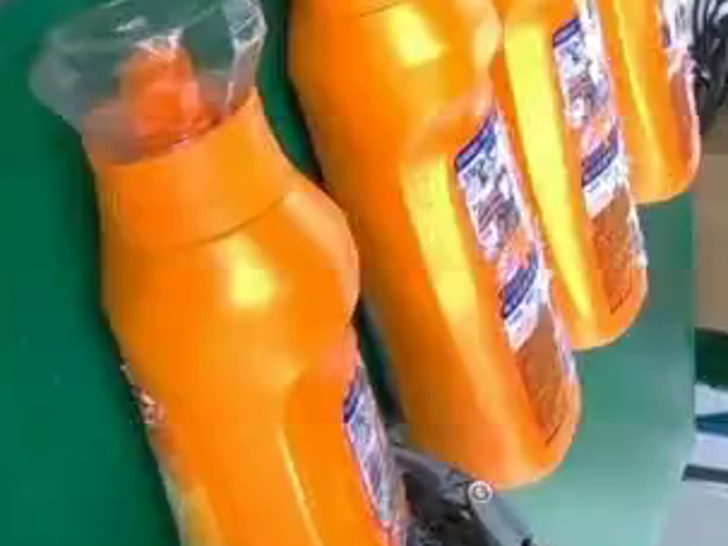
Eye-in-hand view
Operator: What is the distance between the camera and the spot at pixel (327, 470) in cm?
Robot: 30.7
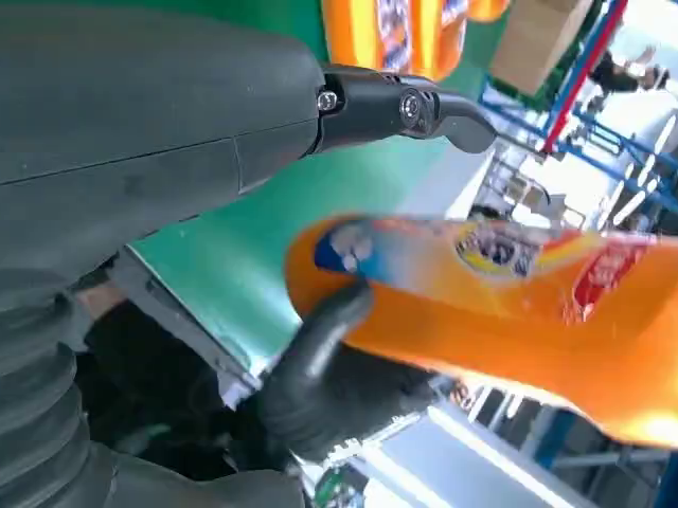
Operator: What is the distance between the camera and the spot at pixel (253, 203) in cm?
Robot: 47.0
